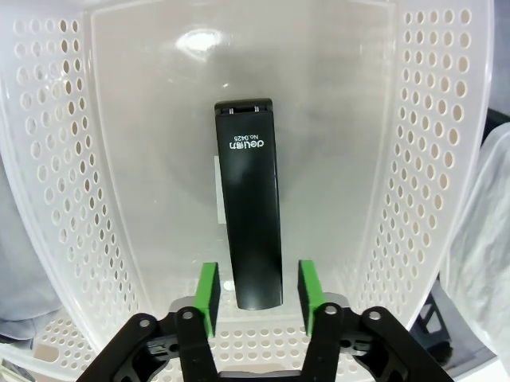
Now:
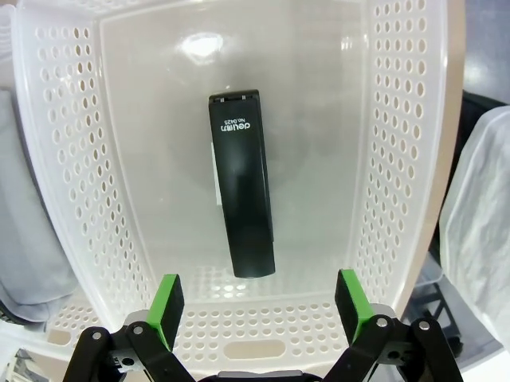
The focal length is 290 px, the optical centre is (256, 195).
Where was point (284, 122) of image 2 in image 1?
[297, 136]
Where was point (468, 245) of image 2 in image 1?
[472, 262]
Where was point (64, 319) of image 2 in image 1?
[52, 333]
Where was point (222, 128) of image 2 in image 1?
[231, 145]
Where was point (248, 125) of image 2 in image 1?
[261, 143]
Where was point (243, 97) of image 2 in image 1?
[256, 109]
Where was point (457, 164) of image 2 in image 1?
hidden
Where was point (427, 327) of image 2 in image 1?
on the gripper
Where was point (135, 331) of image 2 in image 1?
on the gripper
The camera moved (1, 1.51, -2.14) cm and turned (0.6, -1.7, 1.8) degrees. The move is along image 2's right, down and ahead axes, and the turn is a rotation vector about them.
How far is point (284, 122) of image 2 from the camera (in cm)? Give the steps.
In image 1: (297, 136)
Lens distortion: small
With the camera's turn undone = (297, 136) rotated by (-0.6, 1.7, -1.8) degrees = (304, 137)
Parallax in x = 304 - 284 = 20 px
Pixels from centre = 304 - 256 = 48 px
Depth = (focal length * move right - pixels from centre * move ahead) / parallax = (290 * 1 - 48 * (-2.14)) / 20 = (290 - (-102.72)) / 20 = 392.72 / 20 = 19.6 cm
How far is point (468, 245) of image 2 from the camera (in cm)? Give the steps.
In image 1: (472, 262)
Lens distortion: too large to triangulate
Estimated depth ~ 30.7 cm
